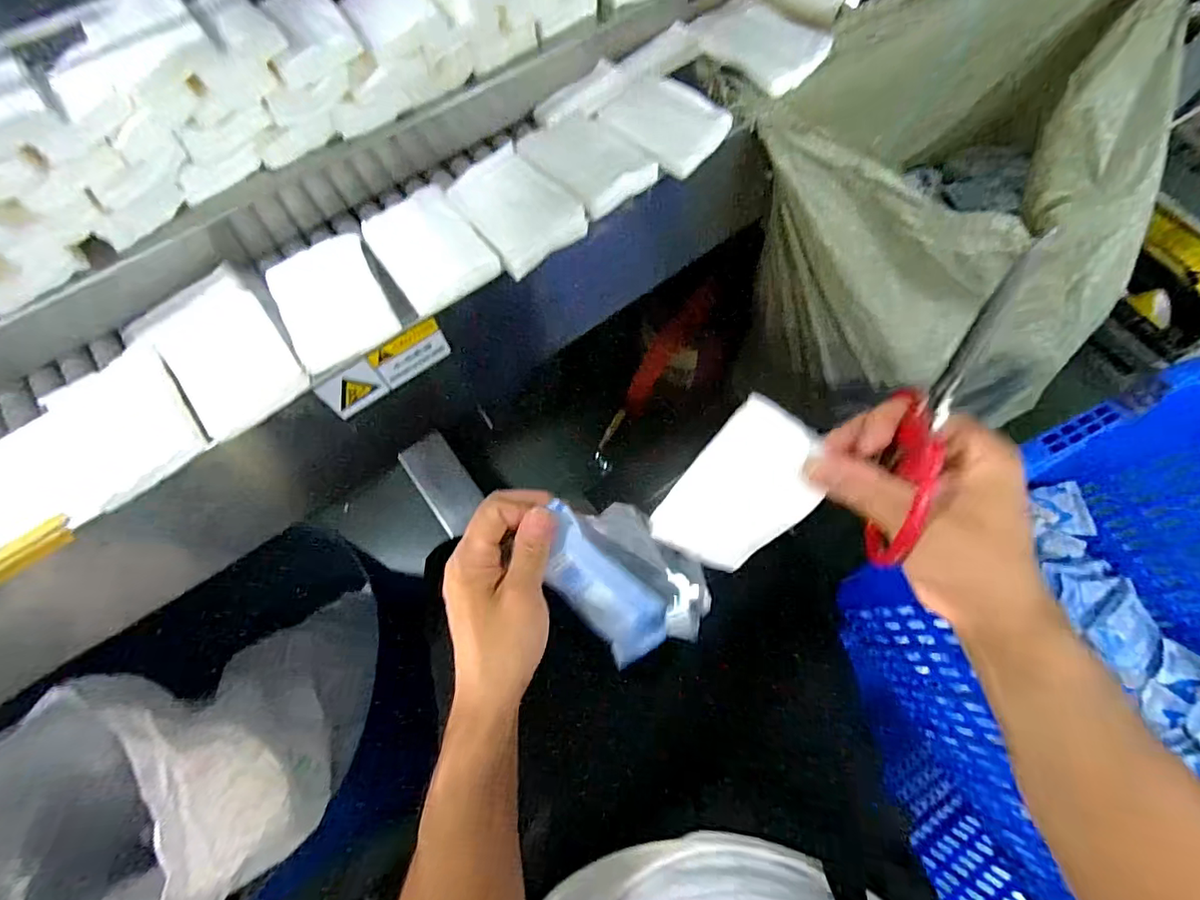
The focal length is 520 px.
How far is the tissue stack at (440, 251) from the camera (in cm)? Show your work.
Edge pixels: (397, 202), (465, 296)
True span ≈ 9.1 cm
Span in pixels = sqrt((465 - 397)^2 + (296 - 202)^2) = 116 px
Depth = focal length * true span / span in pixels = 520 * 9.1 / 116 = 40.8 cm
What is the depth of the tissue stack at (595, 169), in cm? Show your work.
Edge pixels: (542, 127), (624, 202)
True span ≈ 9.2 cm
Span in pixels = sqrt((624 - 542)^2 + (202 - 127)^2) = 111 px
Depth = focal length * true span / span in pixels = 520 * 9.2 / 111 = 43.1 cm
